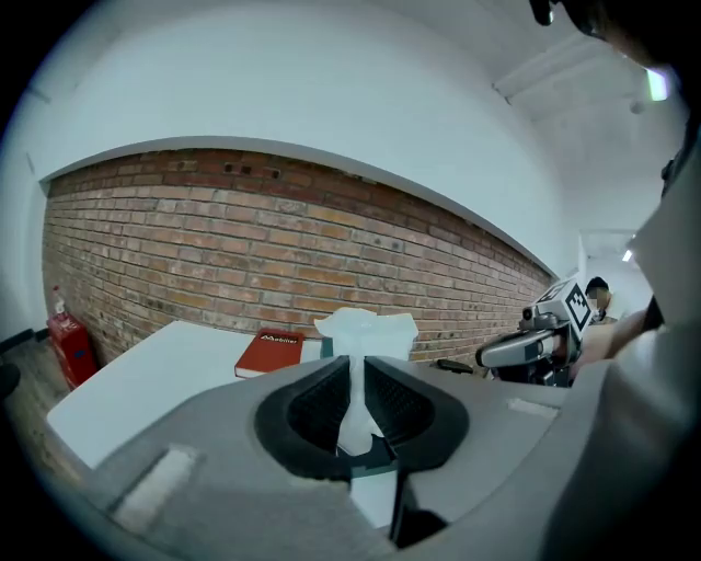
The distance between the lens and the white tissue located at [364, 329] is 0.126 m.
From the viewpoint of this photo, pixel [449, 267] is 0.807 m away.
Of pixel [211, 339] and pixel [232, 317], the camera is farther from pixel [232, 317].
